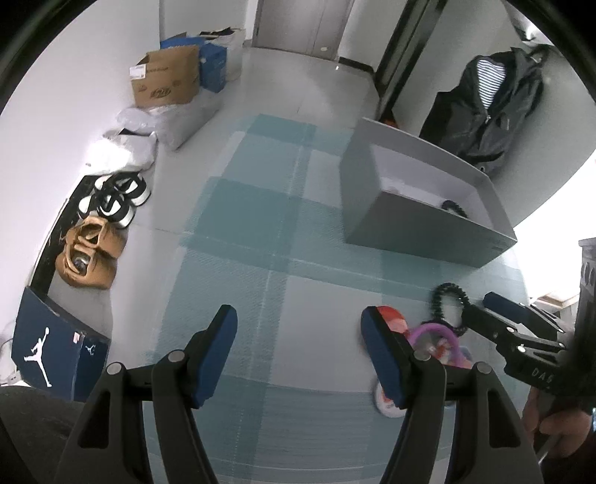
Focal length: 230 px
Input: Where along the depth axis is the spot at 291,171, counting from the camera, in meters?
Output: Estimated at 0.205 meters.
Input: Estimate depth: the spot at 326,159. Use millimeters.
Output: Looks like 225 millimeters.
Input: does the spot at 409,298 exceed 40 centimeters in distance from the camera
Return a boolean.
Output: False
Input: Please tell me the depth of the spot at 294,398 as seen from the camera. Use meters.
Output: Estimated at 0.121 meters.
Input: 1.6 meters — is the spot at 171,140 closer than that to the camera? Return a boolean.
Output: True
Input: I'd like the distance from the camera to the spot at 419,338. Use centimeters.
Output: Its depth is about 14.3 centimeters.
